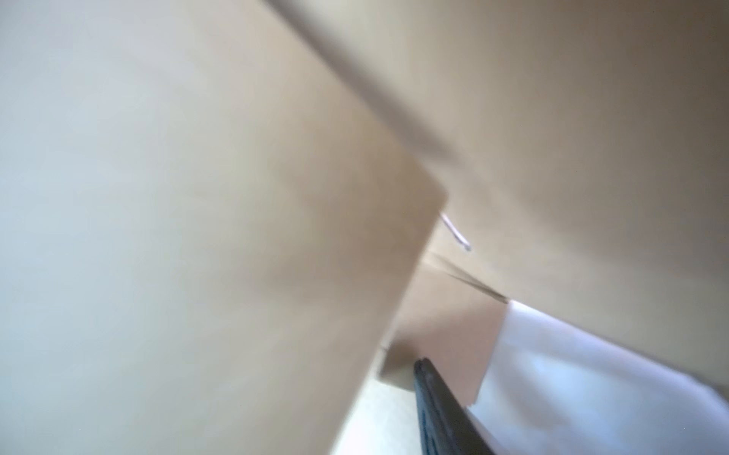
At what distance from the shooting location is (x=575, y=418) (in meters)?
0.094

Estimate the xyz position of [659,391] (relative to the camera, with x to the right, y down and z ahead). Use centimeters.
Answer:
(9.8, 5.0, 8.4)

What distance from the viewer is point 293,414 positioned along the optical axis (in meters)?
0.069

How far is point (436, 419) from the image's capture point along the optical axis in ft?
0.227

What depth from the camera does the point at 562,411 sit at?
9.6 centimetres

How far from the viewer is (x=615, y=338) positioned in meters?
0.095

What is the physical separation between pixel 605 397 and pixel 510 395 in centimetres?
3.1

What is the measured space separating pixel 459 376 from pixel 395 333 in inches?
1.44

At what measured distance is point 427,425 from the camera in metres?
0.079

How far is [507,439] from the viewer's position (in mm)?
103

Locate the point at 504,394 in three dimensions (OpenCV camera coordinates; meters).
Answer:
(0.060, 0.067, 0.109)

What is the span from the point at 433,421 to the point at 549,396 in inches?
2.44

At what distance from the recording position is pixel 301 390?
7.8 cm

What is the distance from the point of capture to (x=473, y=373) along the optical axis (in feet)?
0.404

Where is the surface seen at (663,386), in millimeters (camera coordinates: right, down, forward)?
(100, 49, 84)
